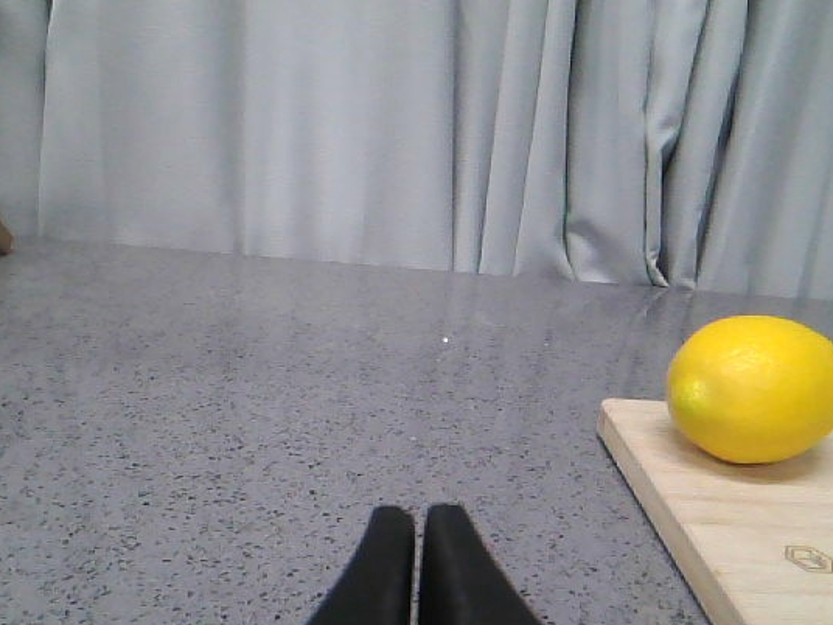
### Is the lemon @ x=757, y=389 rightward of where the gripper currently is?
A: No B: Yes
B

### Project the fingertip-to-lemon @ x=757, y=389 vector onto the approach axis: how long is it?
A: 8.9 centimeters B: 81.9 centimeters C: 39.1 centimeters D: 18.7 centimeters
D

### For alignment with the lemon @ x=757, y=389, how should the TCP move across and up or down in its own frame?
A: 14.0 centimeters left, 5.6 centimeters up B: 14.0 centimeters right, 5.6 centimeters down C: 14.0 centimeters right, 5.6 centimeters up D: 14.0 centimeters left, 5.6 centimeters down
B

